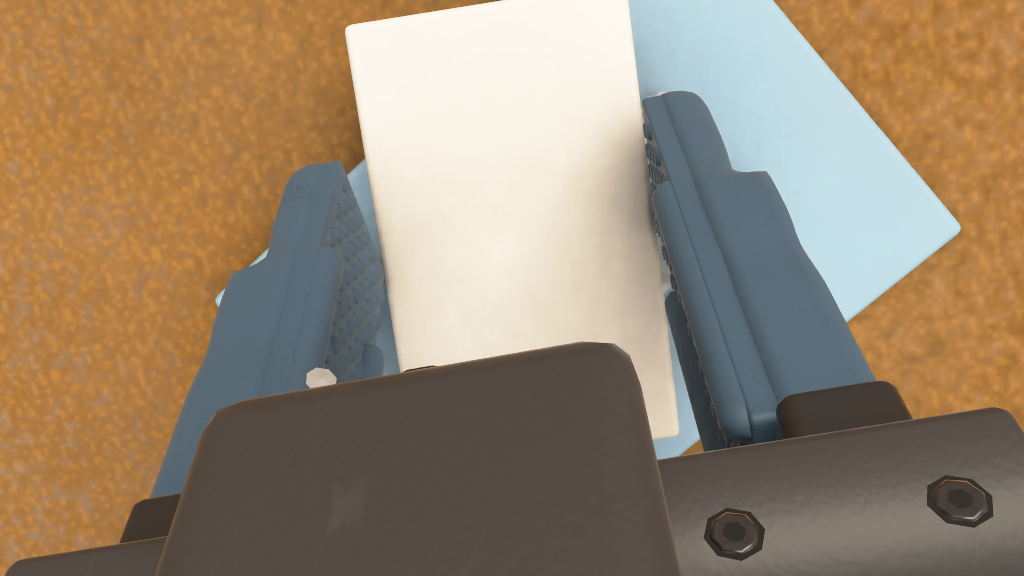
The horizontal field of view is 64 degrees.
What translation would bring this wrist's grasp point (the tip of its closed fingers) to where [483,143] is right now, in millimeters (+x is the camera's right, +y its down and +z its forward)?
(-4, -10, 3)

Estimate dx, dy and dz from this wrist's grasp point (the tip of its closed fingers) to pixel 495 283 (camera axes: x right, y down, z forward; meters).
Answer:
(-0.002, 0.018, 0.007)

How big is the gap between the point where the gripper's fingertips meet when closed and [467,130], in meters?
0.01

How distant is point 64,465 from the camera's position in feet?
0.68

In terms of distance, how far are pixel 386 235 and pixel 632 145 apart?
2.02 inches

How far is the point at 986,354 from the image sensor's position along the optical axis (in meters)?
0.19

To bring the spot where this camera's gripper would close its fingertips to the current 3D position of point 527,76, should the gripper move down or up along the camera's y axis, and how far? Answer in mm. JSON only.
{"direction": "up", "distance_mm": 22}

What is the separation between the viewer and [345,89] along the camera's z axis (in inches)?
7.40

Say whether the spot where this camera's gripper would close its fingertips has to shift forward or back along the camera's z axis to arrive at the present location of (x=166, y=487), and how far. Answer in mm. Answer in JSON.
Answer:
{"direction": "back", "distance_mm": 60}

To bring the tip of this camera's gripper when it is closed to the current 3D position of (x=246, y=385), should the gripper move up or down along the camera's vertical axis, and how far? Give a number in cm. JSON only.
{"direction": "down", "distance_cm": 3.1}

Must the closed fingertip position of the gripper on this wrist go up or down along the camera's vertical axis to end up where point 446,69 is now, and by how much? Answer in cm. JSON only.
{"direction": "up", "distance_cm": 2.4}

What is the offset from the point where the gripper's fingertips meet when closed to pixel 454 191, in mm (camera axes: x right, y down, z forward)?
(-10, -1, 5)

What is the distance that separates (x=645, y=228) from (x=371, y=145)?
56mm

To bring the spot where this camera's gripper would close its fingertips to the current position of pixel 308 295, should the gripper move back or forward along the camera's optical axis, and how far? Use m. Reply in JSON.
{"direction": "back", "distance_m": 0.036}

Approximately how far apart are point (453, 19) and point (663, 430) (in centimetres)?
9.1

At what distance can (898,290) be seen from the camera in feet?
0.61

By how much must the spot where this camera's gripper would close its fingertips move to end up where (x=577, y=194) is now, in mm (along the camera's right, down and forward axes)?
(14, 0, 3)

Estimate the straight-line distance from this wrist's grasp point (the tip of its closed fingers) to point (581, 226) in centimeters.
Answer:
1.7

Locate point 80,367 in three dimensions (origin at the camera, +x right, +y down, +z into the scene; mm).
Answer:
(-106, 20, 202)

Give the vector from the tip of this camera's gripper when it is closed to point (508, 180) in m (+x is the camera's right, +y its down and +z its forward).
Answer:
(0.001, -0.003, 0.004)
